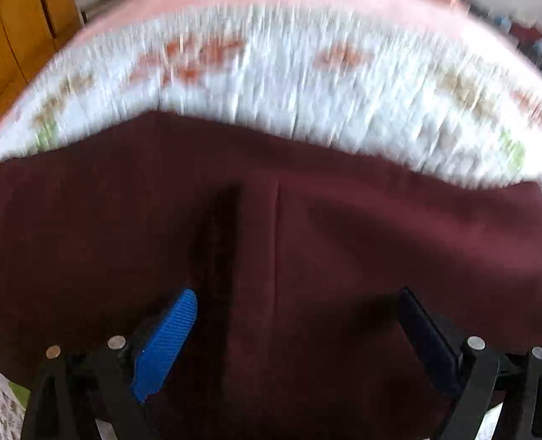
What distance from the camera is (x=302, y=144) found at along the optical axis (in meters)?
0.17

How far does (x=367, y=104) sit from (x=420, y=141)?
62 millimetres

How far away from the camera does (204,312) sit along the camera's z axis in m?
0.12

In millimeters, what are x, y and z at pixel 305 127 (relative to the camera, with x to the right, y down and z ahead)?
(27, -76, 201)

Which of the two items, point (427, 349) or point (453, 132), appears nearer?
point (427, 349)

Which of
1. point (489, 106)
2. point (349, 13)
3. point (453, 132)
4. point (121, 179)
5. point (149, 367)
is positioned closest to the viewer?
point (149, 367)

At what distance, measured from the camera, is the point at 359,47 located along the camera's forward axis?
0.910 ft

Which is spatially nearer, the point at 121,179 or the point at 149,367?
the point at 149,367

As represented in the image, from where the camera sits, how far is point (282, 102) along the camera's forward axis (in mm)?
216

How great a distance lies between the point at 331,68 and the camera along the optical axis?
0.810 ft

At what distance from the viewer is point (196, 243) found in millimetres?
144

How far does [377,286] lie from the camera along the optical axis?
11.8 centimetres

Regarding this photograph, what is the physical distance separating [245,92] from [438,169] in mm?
188

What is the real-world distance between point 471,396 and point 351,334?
0.07 m

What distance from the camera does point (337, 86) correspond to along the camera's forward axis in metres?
0.23

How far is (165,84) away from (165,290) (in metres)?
0.22

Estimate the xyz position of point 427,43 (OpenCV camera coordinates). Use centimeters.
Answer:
(27.4, -32.7, 32.4)

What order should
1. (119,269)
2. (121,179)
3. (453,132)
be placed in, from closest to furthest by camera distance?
(119,269)
(121,179)
(453,132)

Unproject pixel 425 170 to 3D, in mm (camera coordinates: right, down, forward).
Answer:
(125, -41, 182)

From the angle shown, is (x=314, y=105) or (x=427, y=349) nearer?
(x=427, y=349)

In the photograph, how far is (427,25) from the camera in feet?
1.31

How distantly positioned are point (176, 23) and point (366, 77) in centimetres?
35.1
